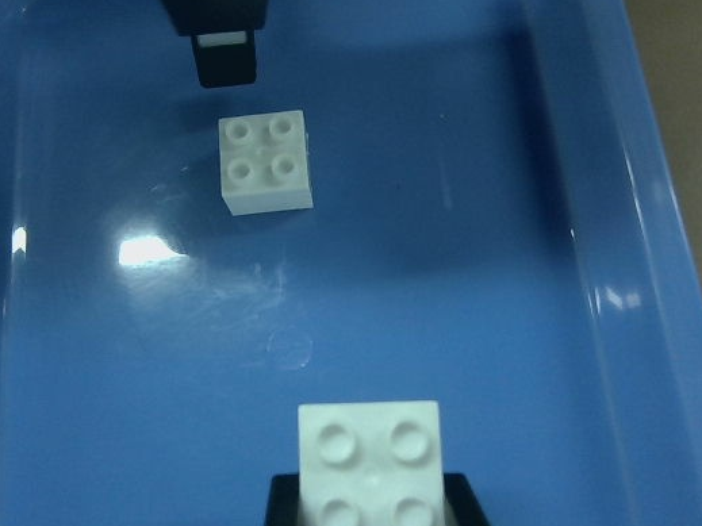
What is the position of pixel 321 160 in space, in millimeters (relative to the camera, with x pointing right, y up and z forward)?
(-11, 39, 241)

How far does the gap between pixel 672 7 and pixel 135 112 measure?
218mm

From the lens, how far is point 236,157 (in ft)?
0.713

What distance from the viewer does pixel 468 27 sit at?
257 millimetres

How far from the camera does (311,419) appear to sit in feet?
0.467

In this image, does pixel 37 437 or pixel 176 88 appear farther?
pixel 176 88

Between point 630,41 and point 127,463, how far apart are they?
0.222 m

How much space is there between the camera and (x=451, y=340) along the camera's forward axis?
21.8 centimetres

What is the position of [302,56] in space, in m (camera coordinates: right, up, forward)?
(-0.020, 0.083, 0.256)

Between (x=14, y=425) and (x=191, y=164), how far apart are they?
0.114 meters

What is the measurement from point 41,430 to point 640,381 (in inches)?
7.92

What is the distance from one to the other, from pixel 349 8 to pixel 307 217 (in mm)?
93

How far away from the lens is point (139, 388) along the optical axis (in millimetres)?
216

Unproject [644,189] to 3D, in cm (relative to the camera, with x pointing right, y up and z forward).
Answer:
(9.3, 2.3, 20.6)

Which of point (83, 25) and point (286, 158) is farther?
point (83, 25)

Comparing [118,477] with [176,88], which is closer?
[118,477]

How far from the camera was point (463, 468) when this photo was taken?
0.674ft

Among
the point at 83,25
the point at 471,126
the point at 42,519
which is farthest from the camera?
the point at 83,25

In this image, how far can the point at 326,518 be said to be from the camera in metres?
0.138

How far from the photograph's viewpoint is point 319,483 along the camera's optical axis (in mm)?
139

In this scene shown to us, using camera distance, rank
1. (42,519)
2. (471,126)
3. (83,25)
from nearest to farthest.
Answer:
1. (42,519)
2. (471,126)
3. (83,25)

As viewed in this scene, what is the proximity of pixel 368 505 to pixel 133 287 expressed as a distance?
5.11 inches

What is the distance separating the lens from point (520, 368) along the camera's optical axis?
21.5 centimetres
